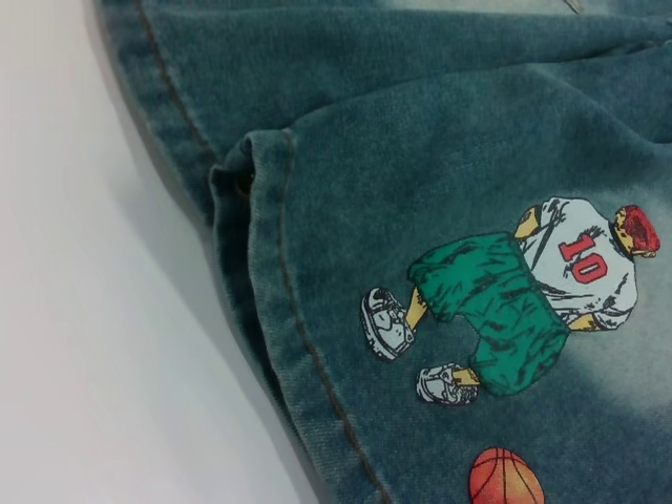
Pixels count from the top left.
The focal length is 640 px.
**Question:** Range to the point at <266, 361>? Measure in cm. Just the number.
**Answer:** 20.0

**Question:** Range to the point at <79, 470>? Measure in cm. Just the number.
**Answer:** 16.9

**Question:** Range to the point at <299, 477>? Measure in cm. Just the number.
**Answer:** 19.1

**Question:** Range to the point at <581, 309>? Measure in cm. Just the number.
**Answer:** 26.0

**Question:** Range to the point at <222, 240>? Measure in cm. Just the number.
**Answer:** 20.5

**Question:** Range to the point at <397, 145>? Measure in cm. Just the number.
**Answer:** 23.9

